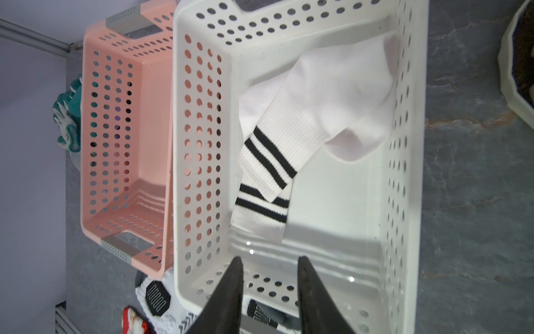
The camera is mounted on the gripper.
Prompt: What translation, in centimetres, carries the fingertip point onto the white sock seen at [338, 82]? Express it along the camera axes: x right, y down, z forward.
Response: [6.2, -11.7, 7.2]

